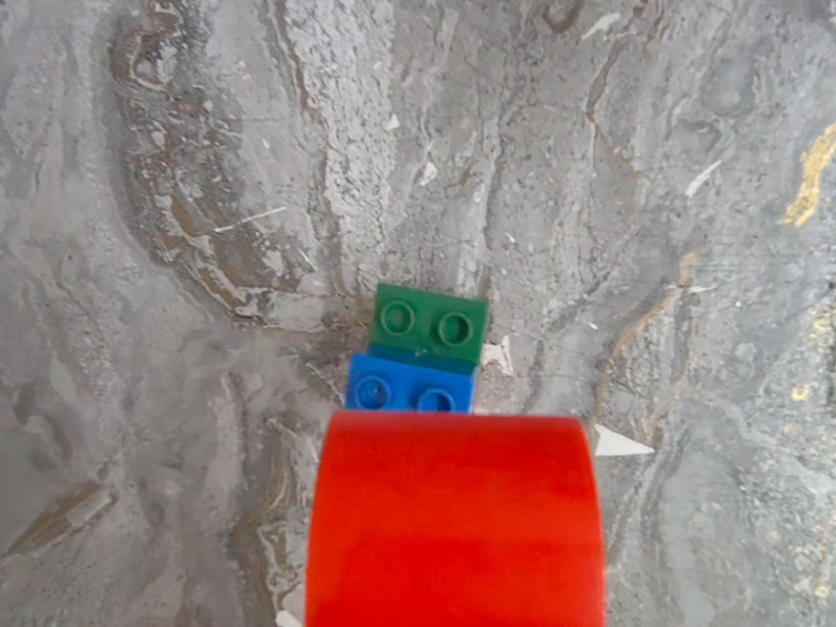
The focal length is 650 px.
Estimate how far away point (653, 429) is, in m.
0.212
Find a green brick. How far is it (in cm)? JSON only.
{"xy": [428, 326], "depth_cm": 18.4}
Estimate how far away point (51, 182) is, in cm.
22.8
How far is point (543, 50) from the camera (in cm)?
20.4
